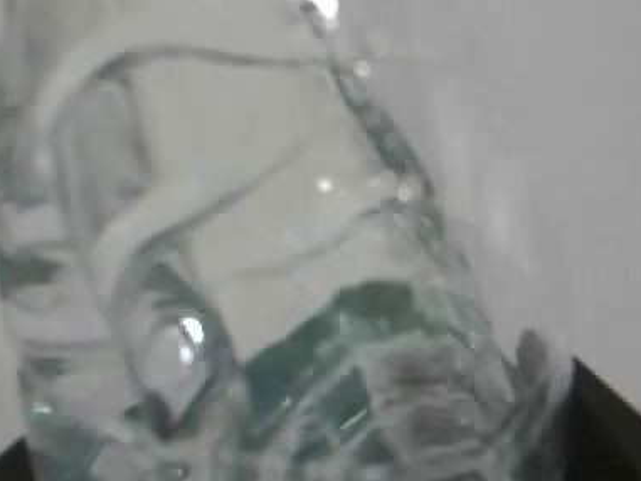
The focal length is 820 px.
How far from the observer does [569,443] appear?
0.315 feet

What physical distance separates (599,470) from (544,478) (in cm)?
2.0

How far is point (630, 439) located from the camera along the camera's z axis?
0.089 m

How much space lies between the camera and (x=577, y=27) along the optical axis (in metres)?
0.360

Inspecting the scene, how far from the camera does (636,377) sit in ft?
1.001

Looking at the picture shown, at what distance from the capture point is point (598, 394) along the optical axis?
10.0 centimetres

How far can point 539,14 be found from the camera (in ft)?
1.226

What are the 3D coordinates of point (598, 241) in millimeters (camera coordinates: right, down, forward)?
(111, 0, 328)

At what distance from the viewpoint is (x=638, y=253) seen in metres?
0.317

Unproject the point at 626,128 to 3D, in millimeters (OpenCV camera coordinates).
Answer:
(125, -46, 334)

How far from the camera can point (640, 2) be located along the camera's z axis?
346 millimetres

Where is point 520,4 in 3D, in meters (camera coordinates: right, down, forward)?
(0.094, -0.110, 0.380)

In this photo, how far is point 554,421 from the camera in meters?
0.101
